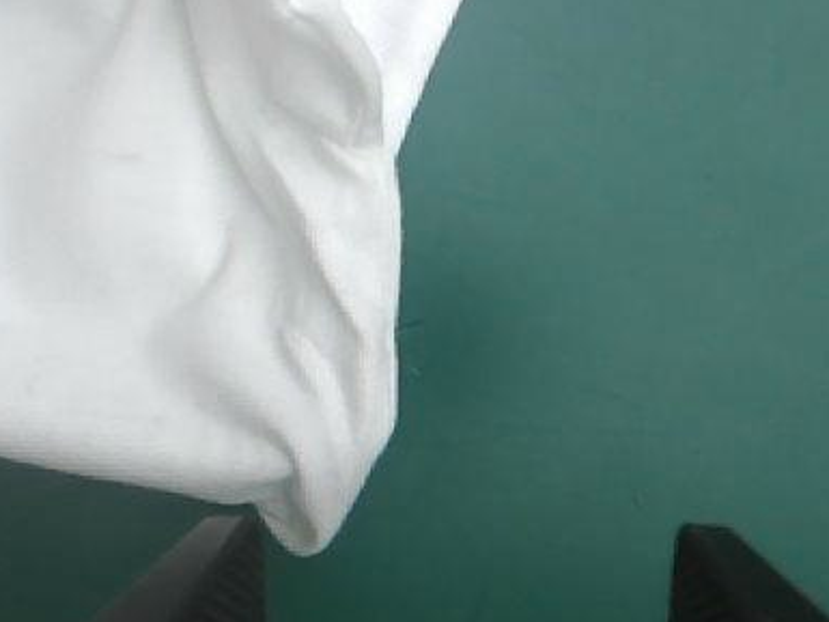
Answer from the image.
[INFO] pixel of the T-shirt: (48, 175)
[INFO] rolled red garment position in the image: No rolled red garment in this image.
